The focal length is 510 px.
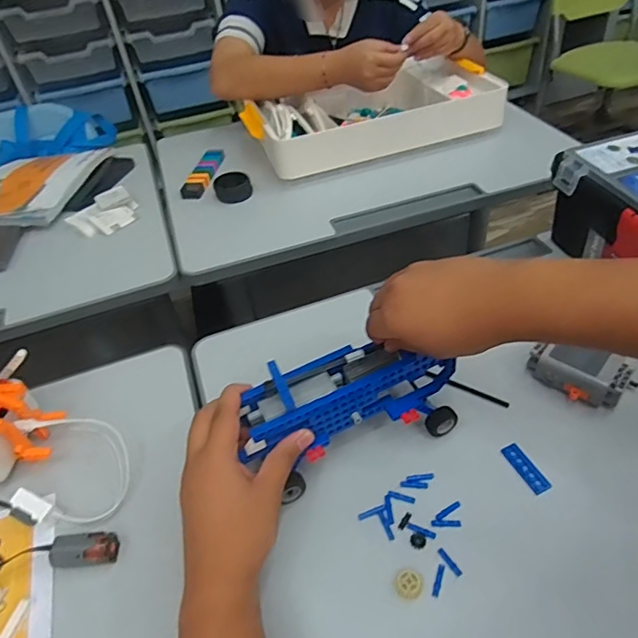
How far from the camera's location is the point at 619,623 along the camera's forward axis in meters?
0.375

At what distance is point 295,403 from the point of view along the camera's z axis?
423 millimetres

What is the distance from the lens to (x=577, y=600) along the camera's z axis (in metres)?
0.386

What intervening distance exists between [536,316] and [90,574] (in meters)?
0.393

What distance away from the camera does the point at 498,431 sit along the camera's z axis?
47.9cm

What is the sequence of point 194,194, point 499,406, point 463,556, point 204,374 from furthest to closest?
point 194,194, point 204,374, point 499,406, point 463,556

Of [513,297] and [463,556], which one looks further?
[463,556]

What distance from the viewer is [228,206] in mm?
851

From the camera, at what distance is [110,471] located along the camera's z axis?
0.503 meters

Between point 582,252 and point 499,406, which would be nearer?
point 499,406

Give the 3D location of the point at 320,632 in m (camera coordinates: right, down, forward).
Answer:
(0.001, 0.222, 0.370)

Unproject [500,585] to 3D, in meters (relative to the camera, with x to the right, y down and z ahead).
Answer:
(0.138, 0.202, 0.394)

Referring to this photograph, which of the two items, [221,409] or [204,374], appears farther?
[204,374]

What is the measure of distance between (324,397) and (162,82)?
183.8 cm

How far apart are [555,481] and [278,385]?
252 mm

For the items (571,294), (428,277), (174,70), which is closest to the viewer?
(571,294)

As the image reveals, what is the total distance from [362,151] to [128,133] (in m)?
1.384

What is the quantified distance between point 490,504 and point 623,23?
2453mm

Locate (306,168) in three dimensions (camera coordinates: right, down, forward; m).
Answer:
(-0.021, -0.250, 0.848)

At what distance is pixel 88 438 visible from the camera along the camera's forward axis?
0.526m

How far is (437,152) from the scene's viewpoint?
37.23 inches

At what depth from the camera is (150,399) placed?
54.9 cm

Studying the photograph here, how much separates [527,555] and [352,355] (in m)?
0.209
